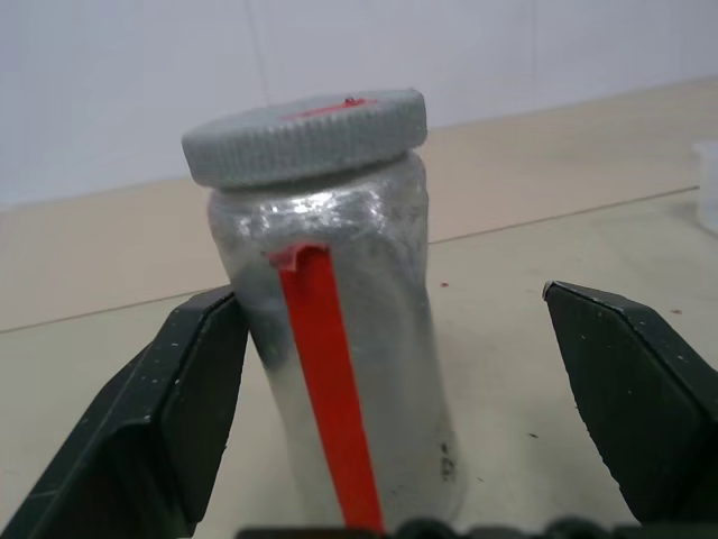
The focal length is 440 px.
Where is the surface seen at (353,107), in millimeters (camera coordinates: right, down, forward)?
(-1, -25, 68)

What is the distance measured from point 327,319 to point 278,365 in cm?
1.6

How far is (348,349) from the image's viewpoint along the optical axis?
0.256 ft

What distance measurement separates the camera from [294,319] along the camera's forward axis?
75 mm

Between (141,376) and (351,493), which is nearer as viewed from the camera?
(141,376)

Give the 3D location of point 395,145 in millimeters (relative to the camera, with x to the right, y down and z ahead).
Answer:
(6, -21, 73)

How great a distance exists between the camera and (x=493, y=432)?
13.0 centimetres

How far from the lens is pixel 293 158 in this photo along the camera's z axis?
6.7 cm

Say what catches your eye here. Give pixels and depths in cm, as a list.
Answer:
- jar [337,337]: 7.7 cm

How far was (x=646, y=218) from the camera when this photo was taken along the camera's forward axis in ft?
0.849

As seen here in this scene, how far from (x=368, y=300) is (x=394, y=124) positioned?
0.097 ft

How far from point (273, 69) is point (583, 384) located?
57.3 cm

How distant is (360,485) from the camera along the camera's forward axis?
9.0 centimetres

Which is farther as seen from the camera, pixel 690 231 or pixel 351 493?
pixel 690 231

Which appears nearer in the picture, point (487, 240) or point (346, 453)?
point (346, 453)

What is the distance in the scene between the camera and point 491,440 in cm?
12.9

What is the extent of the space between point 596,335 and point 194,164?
0.077 m

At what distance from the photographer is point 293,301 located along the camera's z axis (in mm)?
74
